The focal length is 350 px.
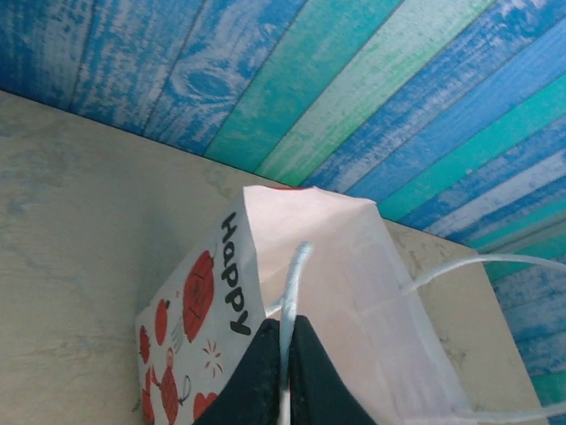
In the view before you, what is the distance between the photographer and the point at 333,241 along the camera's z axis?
278mm

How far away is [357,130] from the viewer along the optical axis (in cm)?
56.1

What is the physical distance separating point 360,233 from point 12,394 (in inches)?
12.46

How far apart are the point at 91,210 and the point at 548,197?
91.0 cm

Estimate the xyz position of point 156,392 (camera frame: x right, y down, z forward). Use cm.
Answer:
(-10.0, 14.2, 27.5)

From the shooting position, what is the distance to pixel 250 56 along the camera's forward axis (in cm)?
43.4

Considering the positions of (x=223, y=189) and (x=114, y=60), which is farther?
(x=223, y=189)

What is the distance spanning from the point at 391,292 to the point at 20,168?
401mm

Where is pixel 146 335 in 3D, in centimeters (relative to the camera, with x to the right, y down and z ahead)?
(-12.8, 11.5, 32.7)

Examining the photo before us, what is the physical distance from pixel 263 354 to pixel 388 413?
22.1 cm

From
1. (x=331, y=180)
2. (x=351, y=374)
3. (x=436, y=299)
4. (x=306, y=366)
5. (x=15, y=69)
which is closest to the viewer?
(x=306, y=366)

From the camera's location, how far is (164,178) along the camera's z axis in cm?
48.3

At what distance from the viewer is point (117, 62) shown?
0.419 metres

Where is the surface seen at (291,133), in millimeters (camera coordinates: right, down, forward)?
(13, -123, 552)

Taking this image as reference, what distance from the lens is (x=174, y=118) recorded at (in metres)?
0.500

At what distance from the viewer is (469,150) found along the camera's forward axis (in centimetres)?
62.9

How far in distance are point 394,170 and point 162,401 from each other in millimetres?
542

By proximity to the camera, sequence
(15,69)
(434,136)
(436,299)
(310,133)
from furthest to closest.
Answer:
(436,299), (434,136), (310,133), (15,69)

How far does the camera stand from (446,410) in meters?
0.215

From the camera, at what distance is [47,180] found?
39.1cm

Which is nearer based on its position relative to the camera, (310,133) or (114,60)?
(114,60)

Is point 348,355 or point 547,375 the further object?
point 547,375

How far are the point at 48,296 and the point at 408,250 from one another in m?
0.648
